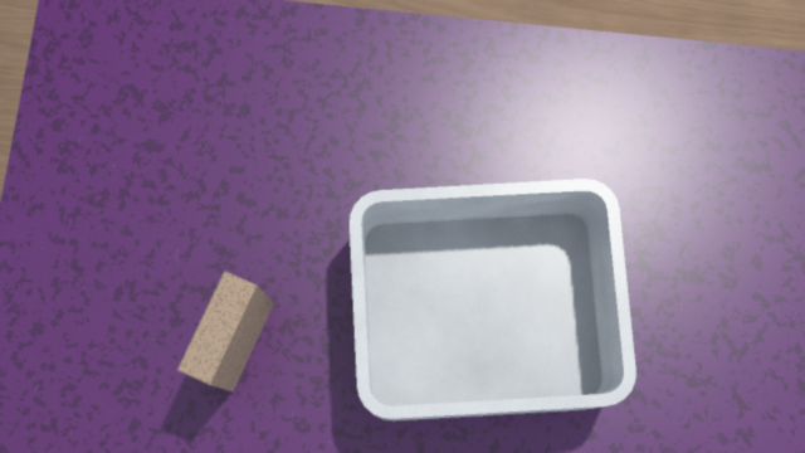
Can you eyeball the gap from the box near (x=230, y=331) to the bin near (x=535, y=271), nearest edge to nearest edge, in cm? 4.9 cm
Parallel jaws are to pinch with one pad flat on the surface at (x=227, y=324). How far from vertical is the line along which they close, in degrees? 0 degrees
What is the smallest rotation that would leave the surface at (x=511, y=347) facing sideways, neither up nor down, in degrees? 90 degrees
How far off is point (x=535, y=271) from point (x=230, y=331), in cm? 18.8 cm
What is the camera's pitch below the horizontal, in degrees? 78 degrees
